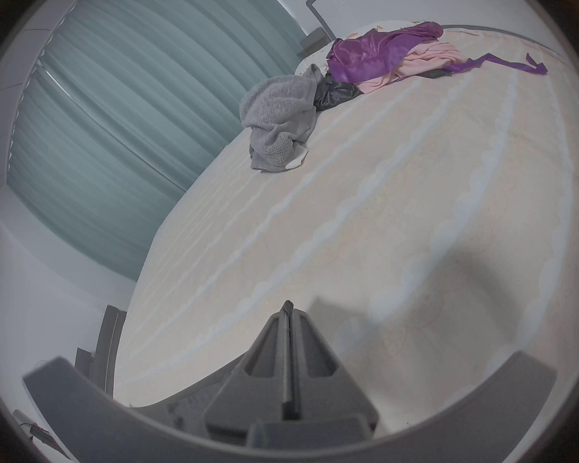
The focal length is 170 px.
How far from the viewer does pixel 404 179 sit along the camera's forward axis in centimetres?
12.1

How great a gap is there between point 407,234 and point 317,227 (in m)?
0.08

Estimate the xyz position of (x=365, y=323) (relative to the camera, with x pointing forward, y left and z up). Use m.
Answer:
(0.090, -0.047, -0.057)

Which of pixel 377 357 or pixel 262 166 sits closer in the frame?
pixel 377 357

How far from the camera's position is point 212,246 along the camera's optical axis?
0.891 ft

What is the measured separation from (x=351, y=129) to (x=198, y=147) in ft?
4.57

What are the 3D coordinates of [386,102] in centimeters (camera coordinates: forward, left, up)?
(19.0, -14.8, 19.5)

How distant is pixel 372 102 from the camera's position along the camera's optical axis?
8.26 inches

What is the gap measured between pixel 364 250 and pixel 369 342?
0.06m

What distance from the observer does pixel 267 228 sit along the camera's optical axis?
0.656 feet

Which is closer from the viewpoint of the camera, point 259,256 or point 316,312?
point 316,312

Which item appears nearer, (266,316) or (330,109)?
(266,316)

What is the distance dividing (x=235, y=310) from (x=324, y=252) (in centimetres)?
11.2

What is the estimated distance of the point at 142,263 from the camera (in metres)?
1.66

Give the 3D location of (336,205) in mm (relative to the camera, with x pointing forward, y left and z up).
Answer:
(153, -44, 25)

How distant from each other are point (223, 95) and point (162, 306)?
1422mm

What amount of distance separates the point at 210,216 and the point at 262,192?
17.8cm

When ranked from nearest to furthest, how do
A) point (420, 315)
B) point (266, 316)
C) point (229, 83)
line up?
point (420, 315) → point (266, 316) → point (229, 83)

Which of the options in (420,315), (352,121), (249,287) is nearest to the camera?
(420,315)

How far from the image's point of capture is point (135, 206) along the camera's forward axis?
4.059 ft

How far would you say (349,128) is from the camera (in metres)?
0.21

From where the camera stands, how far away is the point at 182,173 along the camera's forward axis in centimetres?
124.1

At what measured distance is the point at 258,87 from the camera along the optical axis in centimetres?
26.2
